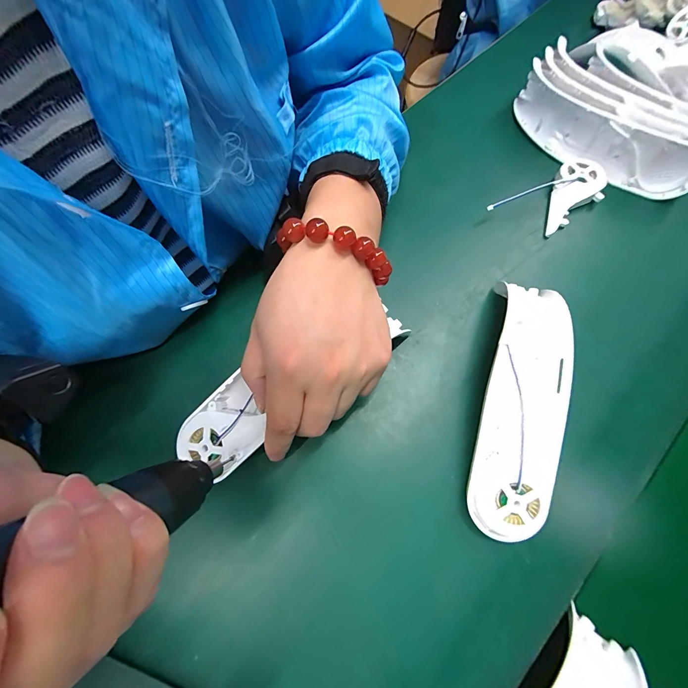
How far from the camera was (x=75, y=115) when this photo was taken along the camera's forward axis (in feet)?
0.537

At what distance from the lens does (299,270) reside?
0.650ft

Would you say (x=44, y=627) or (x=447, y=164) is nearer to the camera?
(x=44, y=627)

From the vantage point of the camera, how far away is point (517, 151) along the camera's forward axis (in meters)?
0.363

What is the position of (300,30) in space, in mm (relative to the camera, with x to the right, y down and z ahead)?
(-29, -205, 218)

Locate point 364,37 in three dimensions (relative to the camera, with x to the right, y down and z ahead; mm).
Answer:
(14, -221, 240)

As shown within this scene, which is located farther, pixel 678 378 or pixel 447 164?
pixel 447 164

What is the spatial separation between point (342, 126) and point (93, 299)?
0.207 meters

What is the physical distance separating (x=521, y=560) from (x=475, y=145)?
396 mm

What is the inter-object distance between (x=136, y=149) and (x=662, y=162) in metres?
0.439

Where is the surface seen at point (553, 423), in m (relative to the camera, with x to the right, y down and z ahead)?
(0.142, 0.054, 0.227)

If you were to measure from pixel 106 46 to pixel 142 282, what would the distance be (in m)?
0.118

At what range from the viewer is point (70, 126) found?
0.165 metres

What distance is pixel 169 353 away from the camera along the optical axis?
0.937ft

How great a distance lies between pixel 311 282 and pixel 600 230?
1.037ft

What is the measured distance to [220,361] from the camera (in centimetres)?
29.7

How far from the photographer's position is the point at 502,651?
0.212m

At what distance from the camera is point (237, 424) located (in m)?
0.232

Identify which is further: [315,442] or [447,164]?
[447,164]

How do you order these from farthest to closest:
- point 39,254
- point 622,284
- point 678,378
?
point 622,284 → point 678,378 → point 39,254

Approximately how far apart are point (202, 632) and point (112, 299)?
22.1 centimetres

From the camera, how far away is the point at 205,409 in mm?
241

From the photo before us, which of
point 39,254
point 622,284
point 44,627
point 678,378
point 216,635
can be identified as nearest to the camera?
point 44,627
